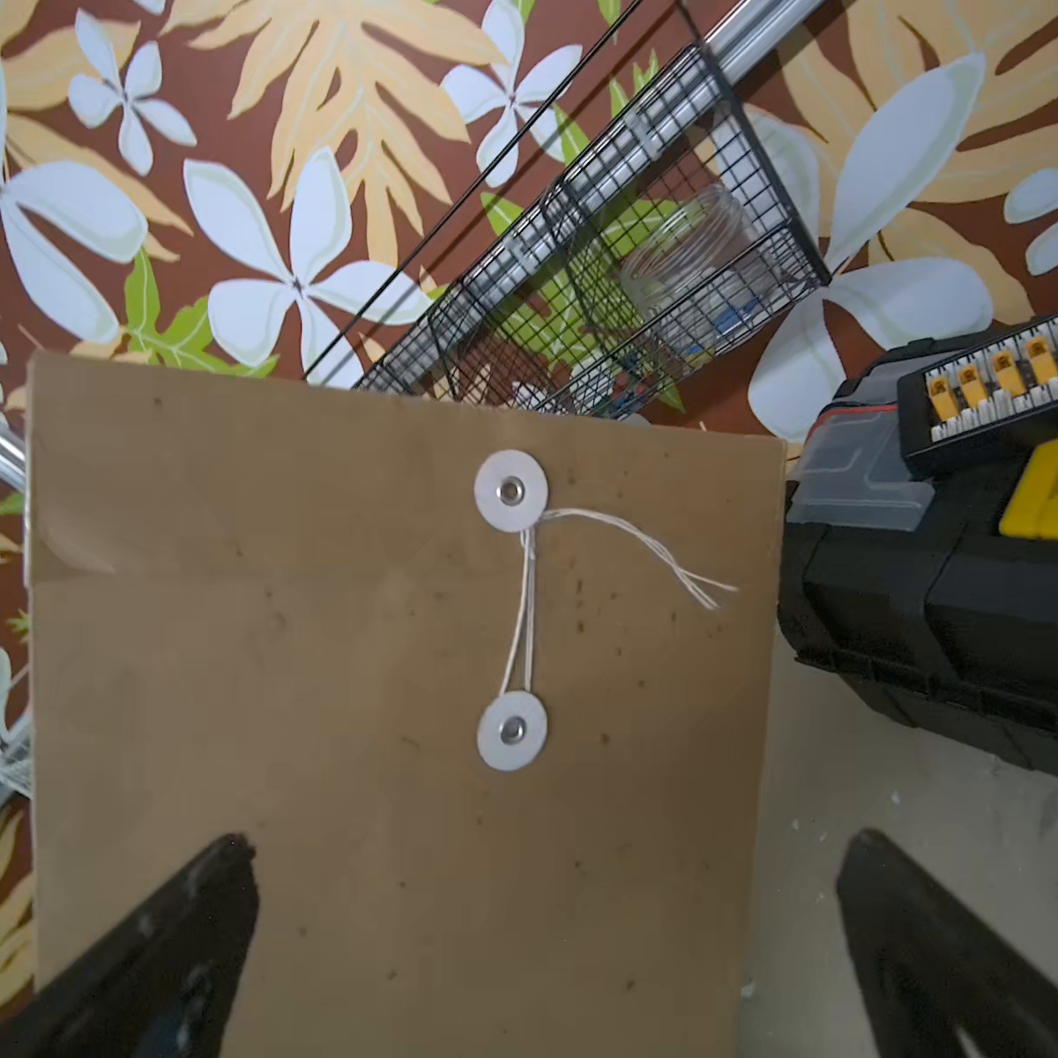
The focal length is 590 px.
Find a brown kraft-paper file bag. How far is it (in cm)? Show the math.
Position in the image: (396, 640)
Opposite edges: (34, 706), (765, 722)
Size in pixels = sqrt((765 - 34)^2 + (722 - 706)^2) = 731 px
Real size ≈ 21.0 cm
Distance from the camera = focal length * real size / size in pixels = 590 * 21.0 / 731 = 16.9 cm
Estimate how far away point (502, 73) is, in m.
0.418
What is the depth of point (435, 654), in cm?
16.9
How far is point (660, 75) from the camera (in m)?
0.379
